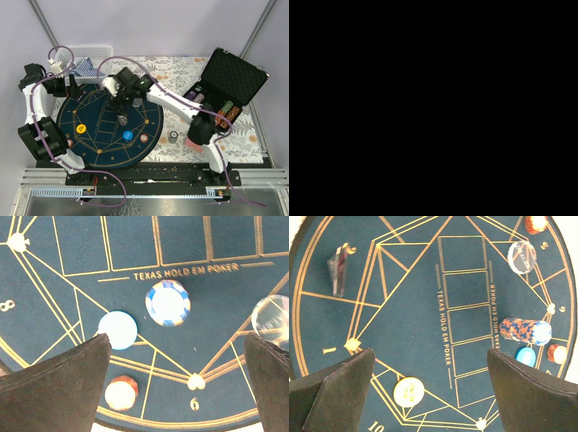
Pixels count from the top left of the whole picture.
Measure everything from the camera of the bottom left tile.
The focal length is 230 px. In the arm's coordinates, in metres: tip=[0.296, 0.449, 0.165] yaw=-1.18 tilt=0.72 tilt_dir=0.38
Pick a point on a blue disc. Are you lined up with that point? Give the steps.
Blue disc: at (117, 329)
Where the gripper would land if lowered vertically: (176, 304)
Offset right in the picture ≈ -0.076 m
Offset up in the picture ≈ -0.032 m
Picture right, in the arm's axes = (cos(yaw), sin(yaw)) = (cos(-1.18), sin(-1.18)) = (0.381, -0.925)
Picture up, in the arm's axes = (-sin(yaw), cos(yaw)) = (0.925, 0.381)
Move = offset right × picture right + offset up × picture up = -0.076 × (0.381, -0.925) + (-0.032) × (0.925, 0.381) = (-0.059, 0.058) m
Goal = tip + move = (0.296, 0.449) + (-0.059, 0.058) = (0.237, 0.507) m
Distance to move = √((-0.059)² + 0.058²) = 0.083 m
Lined up (within 0.02 m)? 0.083 ≥ 0.02, so no
